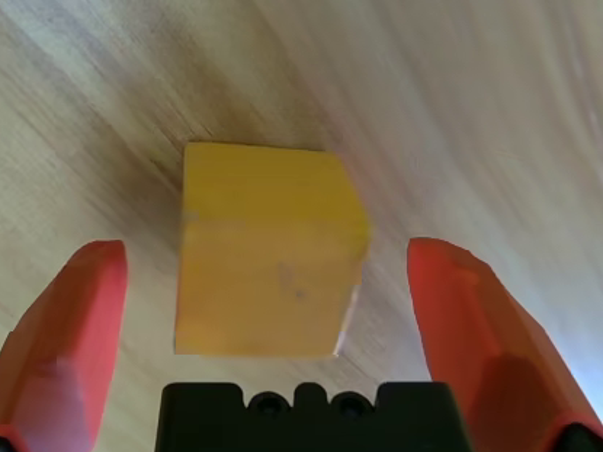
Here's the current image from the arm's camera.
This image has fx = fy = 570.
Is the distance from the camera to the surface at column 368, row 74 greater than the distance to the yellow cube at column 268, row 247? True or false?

true

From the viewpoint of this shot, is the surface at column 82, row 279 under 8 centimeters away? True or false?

false

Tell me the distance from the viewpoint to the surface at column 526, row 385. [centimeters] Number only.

10.8

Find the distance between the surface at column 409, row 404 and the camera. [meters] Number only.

0.081

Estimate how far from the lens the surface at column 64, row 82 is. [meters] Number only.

0.131

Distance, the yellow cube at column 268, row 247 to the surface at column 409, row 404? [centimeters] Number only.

4.9

